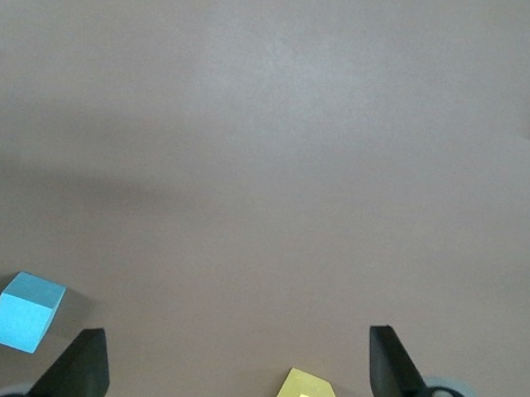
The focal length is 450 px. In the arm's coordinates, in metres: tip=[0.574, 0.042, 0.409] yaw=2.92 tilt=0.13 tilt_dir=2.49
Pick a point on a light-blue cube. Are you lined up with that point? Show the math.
Light-blue cube: pixel (29, 302)
Spot straight below the gripper: (218, 164)
Gap right in the image ≈ -0.223 m
Gap up in the image ≈ -0.144 m
Image right, in the arm's axes = (cos(yaw), sin(yaw)) = (cos(2.92), sin(2.92)) = (-0.976, 0.220)
Image up, in the arm's axes = (-sin(yaw), cos(yaw)) = (-0.220, -0.976)
Move = gap right × image right + gap up × image up = -0.223 × (-0.976, 0.220) + (-0.144) × (-0.220, -0.976) = (0.249, 0.091) m
New position = tip + move = (0.574, 0.042) + (0.249, 0.091) = (0.823, 0.133) m
Distance to move = √(0.249² + 0.091²) = 0.265 m
Lined up (within 0.02 m)? 0.265 ≥ 0.02, so no
